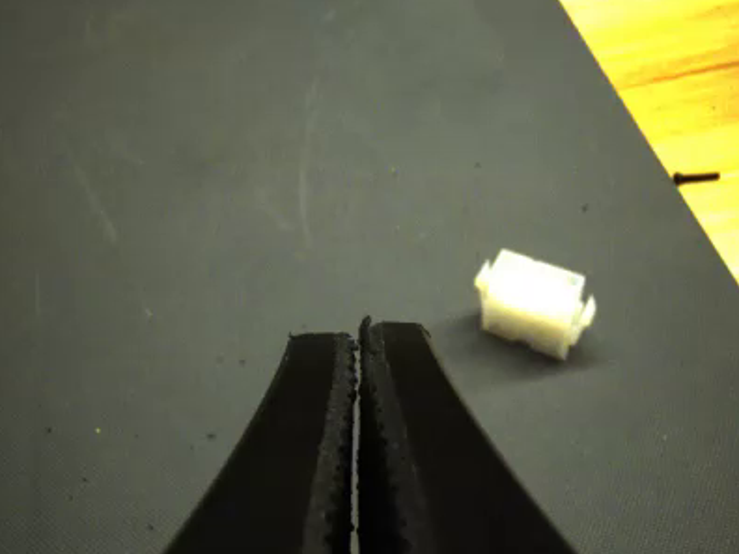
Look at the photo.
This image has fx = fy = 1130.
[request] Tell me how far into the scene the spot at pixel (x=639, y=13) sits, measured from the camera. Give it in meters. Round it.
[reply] Approx. 0.35 meters
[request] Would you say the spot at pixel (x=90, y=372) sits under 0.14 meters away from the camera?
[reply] No
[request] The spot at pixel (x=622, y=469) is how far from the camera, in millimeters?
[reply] Approx. 251 millimeters
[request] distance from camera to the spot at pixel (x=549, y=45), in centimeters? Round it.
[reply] Approx. 34 centimeters
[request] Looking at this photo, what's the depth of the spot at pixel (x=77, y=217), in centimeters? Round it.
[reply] Approx. 32 centimeters
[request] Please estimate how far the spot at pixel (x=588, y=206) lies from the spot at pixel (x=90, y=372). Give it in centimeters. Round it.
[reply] Approx. 14 centimeters
